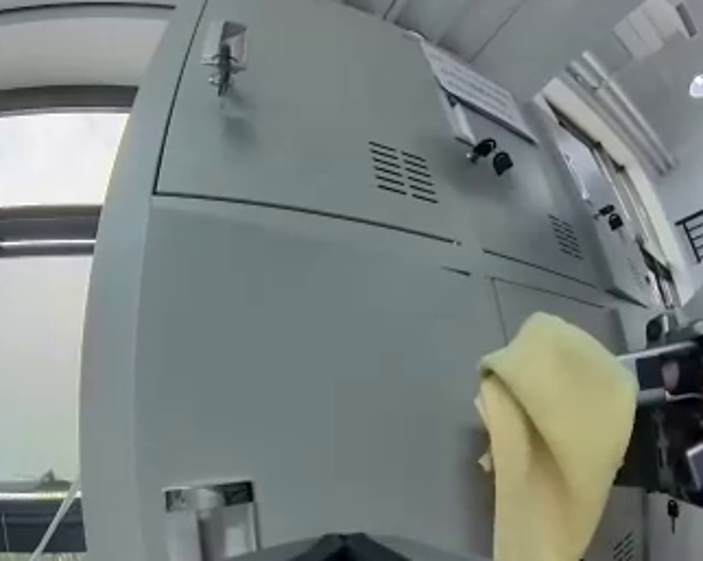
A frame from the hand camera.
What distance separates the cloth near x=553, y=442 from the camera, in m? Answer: Roughly 0.137 m.
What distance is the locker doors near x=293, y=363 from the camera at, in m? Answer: Roughly 0.185 m.
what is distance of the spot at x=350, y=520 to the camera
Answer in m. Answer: Roughly 0.153 m.
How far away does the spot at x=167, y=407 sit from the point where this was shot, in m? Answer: Roughly 0.143 m.
